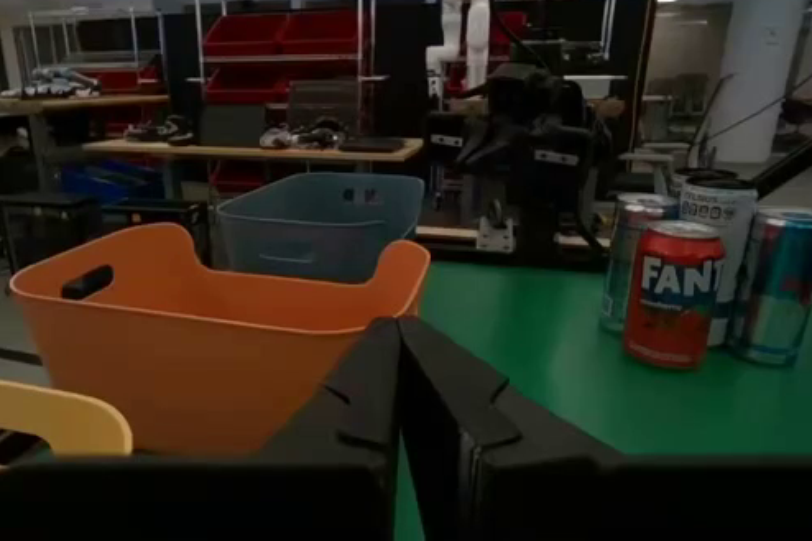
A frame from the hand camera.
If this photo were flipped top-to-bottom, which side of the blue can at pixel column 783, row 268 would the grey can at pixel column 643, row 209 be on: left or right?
left
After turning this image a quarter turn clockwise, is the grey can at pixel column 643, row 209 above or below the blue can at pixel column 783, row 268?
above
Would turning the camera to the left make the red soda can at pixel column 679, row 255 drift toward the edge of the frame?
yes
